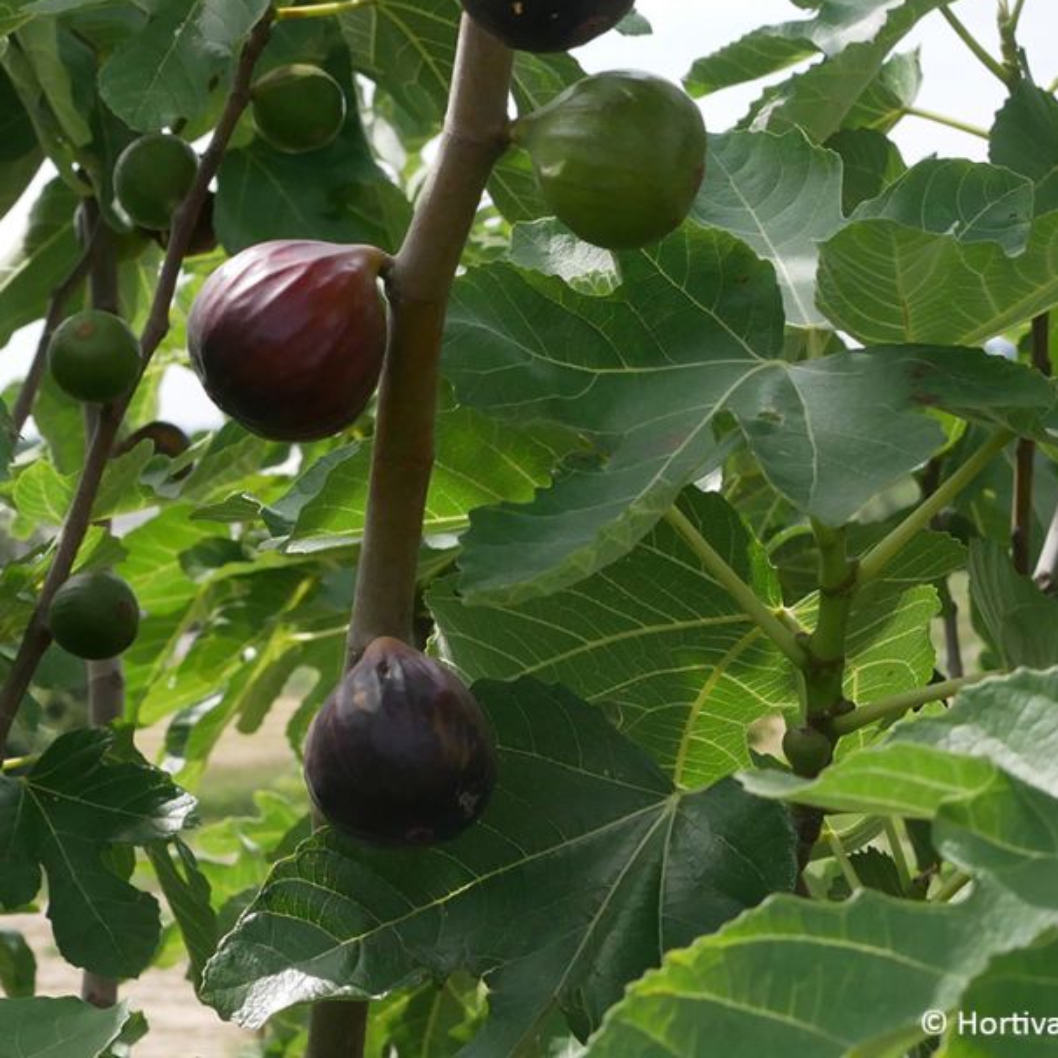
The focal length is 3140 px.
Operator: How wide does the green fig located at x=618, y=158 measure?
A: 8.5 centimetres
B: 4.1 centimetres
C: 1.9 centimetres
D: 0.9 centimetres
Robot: B
